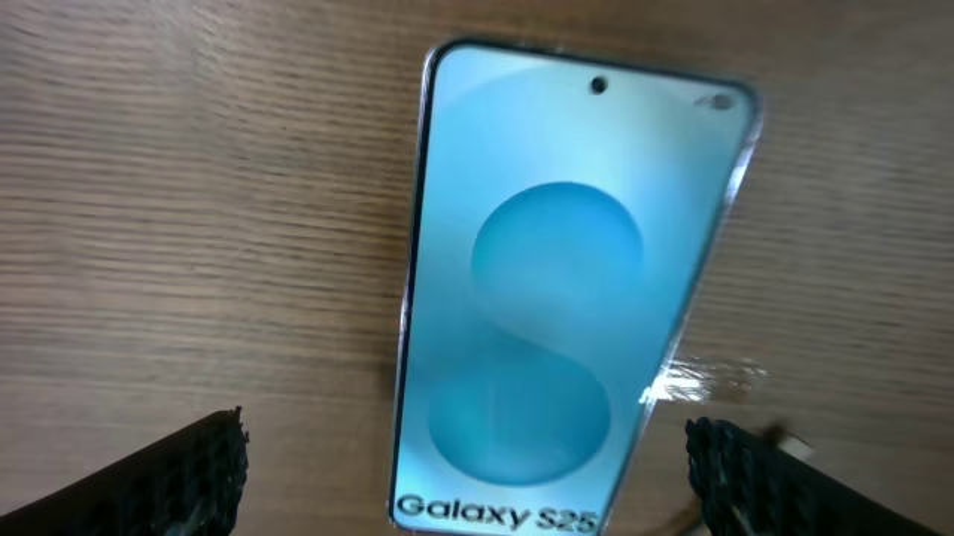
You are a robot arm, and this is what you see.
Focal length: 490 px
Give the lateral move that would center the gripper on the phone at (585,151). Just about 24 millimeters right.
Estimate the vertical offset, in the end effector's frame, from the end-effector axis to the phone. It's 49 millimeters up.
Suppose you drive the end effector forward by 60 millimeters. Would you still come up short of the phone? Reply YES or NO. NO.
